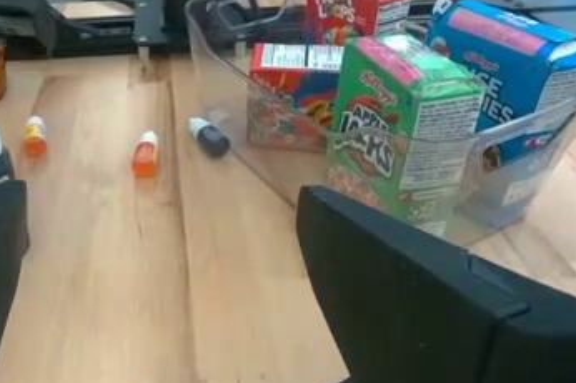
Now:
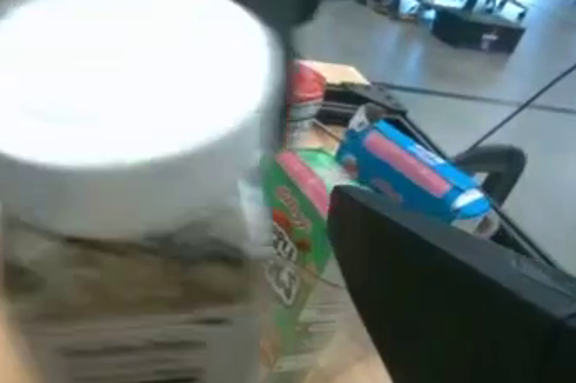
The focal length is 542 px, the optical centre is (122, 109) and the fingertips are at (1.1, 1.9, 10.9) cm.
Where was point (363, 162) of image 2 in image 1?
[452, 40]
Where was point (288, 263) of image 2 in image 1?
[385, 139]
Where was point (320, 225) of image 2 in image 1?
[404, 97]
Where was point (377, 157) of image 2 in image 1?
[464, 32]
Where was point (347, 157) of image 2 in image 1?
[435, 40]
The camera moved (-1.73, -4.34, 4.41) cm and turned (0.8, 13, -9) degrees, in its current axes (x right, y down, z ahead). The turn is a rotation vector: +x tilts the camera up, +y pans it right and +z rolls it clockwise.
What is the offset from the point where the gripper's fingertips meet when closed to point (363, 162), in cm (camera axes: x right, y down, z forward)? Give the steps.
In image 1: (452, 40)
Lens distortion: small
Without the rotation = (452, 40) rotated by (-0.8, -13, 9) degrees = (307, 92)
Disparity in y = 92 - 162 = -70 px
Pixels from centre = 92 - 109 = -17 px
Depth = (focal length * move down - pixels from centre * move ahead) / disparity = (542 * (-4.34) - (-17) * 4.41) / (-70) = (-2352.28 - (-74.97)) / (-70) = -2277.31 / (-70) = 32.5 cm
Right of the camera = (x - centre x) * depth / focal length = (363 - 122) * 32.5 / 542 = 14.5 cm
Down from the camera = (y - centre y) * depth / focal length = (162 - 109) * 32.5 / 542 = 3.2 cm
Offset = (right, down, depth) - fingertips = (14.5, 3.2, 32.5) - (1.1, 1.9, 10.9) = (13.4, 1.3, 21.6) cm
Would closing now pinch that exact spot? no
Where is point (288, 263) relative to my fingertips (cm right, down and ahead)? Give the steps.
In image 1: (385, 139)
Lens distortion: small
Without the rotation = (385, 139) rotated by (-0.8, -13, 9) degrees = (239, 173)
Disparity in y = 173 - 263 = -90 px
Pixels from centre = 173 - 109 = 64 px
Depth = (focal length * move down - pixels from centre * move ahead) / disparity = (542 * (-4.34) - 64 * 4.41) / (-90) = (-2352.28 - 282.24) / (-90) = -2634.52 / (-90) = 29.3 cm
Right of the camera = (x - centre x) * depth / focal length = (288 - 122) * 29.3 / 542 = 9.0 cm
Down from the camera = (y - centre y) * depth / focal length = (263 - 109) * 29.3 / 542 = 8.3 cm
Offset = (right, down, depth) - fingertips = (9.0, 8.3, 29.3) - (1.1, 1.9, 10.9) = (7.9, 6.4, 18.4) cm
Would closing now pinch that exact spot? no
